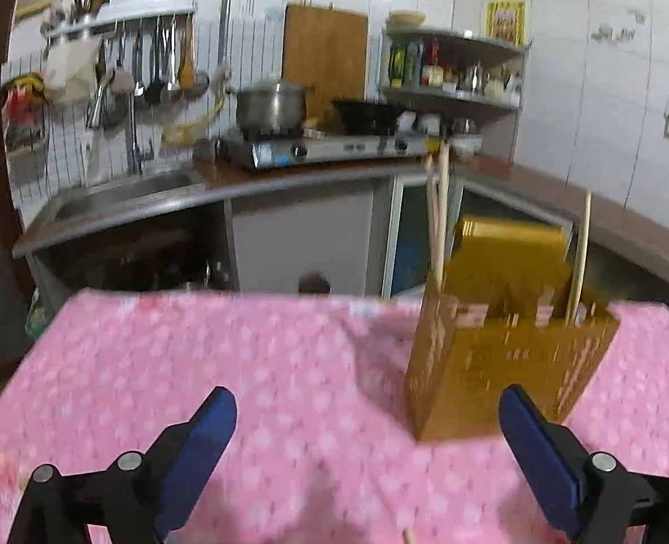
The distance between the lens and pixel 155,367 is 32 centimetres.
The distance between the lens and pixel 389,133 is 132 centimetres.
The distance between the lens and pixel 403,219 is 133 centimetres.
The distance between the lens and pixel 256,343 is 37 centimetres.
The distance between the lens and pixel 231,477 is 23 centimetres.
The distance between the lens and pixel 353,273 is 139 centimetres.
